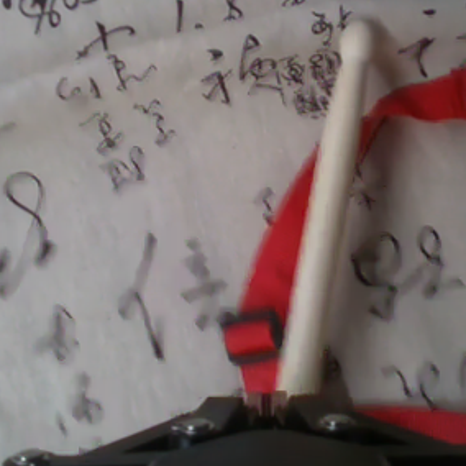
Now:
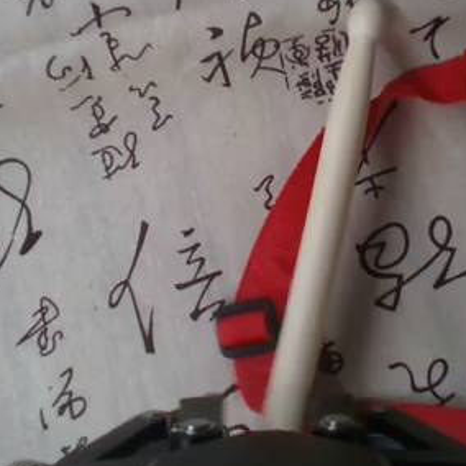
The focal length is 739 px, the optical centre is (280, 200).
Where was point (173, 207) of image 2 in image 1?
[177, 218]
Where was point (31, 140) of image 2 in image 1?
[42, 155]
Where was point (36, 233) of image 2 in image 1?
[49, 244]
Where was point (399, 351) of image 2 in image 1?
[392, 357]
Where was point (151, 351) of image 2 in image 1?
[161, 359]
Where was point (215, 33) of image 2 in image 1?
[215, 55]
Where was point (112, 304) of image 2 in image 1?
[121, 312]
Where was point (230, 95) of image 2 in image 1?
[229, 112]
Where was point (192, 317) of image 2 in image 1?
[199, 325]
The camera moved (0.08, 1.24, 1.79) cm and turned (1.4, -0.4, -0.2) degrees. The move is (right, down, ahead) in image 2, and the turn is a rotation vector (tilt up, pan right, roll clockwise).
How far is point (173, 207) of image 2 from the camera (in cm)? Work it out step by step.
Match in image 1: (177, 218)
Lens distortion: small
With the camera's turn undone = (177, 218) rotated by (-1.4, 0.4, 0.2) degrees = (182, 236)
Shift in y = 236 - 207 = 29 px
Pixels from centre = 236 - 200 = 36 px
Depth = (focal length * move down - pixels from centre * move ahead) / shift = (739 * 1.24 - 36 * 1.79) / 29 = (916.36 - 64.44) / 29 = 851.92 / 29 = 29.4 cm
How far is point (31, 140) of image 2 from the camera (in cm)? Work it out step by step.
Match in image 1: (42, 155)
Lens distortion: small
With the camera's turn undone = (42, 155) rotated by (-1.4, 0.4, 0.2) degrees = (48, 172)
Shift in y = 172 - 140 = 32 px
Pixels from centre = 172 - 200 = -28 px
Depth = (focal length * move down - pixels from centre * move ahead) / shift = (739 * 1.24 - (-28) * 1.79) / 32 = (916.36 - (-50.12)) / 32 = 966.48 / 32 = 30.2 cm
